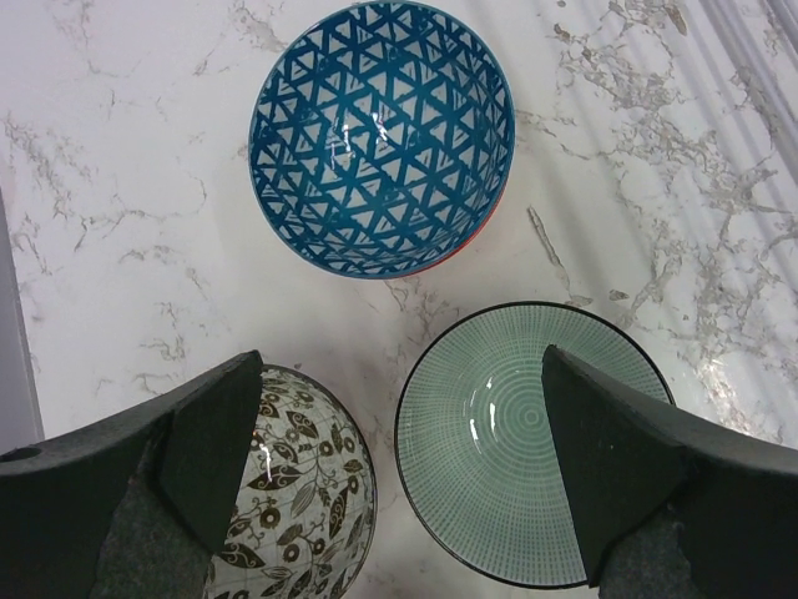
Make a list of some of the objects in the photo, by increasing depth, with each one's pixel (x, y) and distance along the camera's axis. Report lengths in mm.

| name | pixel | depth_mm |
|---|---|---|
| green striped bowl | [478, 464] | 235 |
| blue patterned bowl | [382, 140] | 254 |
| white floral bowl | [302, 523] | 260 |

